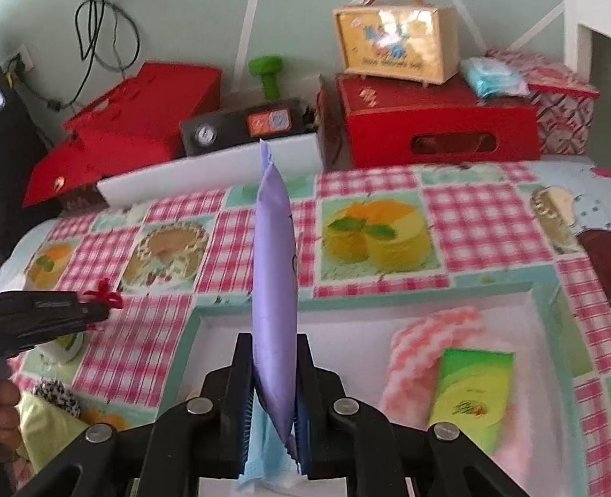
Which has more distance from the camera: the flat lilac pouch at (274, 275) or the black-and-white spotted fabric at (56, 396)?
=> The black-and-white spotted fabric lies farther out.
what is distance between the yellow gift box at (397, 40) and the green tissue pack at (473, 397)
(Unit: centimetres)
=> 53.6 centimetres or so.
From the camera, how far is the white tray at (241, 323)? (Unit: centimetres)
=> It's about 27.7 centimetres away.
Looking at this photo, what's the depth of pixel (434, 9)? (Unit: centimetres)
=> 38.0 centimetres.
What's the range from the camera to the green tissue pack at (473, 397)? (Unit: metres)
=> The green tissue pack at (473, 397) sits about 0.162 metres away.
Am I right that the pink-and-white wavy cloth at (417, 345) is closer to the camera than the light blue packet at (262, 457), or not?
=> no
